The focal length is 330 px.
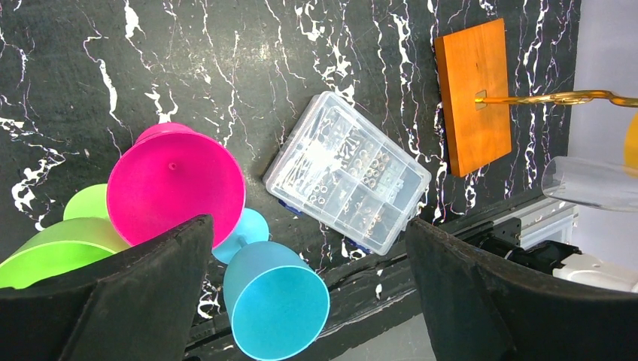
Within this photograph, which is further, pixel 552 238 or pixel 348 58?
pixel 552 238

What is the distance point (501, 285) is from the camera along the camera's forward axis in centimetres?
7.5

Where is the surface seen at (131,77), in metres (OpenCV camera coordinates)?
(-0.179, -0.104, 0.317)

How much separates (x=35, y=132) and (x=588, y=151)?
34.52 inches

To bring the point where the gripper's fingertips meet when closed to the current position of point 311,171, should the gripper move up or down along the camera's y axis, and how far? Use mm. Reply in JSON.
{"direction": "up", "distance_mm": 31}

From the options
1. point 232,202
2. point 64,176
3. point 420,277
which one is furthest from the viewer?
point 64,176

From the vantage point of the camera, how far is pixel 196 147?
0.24 meters

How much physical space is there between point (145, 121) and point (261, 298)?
213 millimetres

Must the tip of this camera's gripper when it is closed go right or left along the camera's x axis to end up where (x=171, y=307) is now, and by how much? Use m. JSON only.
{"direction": "left", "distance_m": 0.044}

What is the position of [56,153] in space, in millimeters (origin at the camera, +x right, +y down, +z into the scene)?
(-245, -28, 306)

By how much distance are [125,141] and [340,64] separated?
26.0 cm

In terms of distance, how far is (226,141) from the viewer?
36.9 cm

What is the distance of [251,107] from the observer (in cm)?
37.2

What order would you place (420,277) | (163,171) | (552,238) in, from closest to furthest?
(420,277), (163,171), (552,238)

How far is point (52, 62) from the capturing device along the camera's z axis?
289 mm

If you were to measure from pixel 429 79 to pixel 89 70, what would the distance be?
0.41m

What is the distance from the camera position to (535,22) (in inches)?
20.88

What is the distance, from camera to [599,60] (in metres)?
0.59

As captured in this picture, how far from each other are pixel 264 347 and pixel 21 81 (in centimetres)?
31.4

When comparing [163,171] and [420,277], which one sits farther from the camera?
[163,171]

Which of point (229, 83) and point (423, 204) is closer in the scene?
point (229, 83)

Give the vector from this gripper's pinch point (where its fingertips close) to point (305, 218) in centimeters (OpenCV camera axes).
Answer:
(-0.8, 2.9, 28.6)

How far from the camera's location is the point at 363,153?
0.40 meters

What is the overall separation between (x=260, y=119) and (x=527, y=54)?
473 mm

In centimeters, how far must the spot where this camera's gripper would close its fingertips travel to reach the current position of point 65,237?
14.7

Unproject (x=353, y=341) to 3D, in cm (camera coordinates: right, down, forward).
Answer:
(6.4, 25.5, 52.2)

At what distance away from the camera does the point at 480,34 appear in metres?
0.46
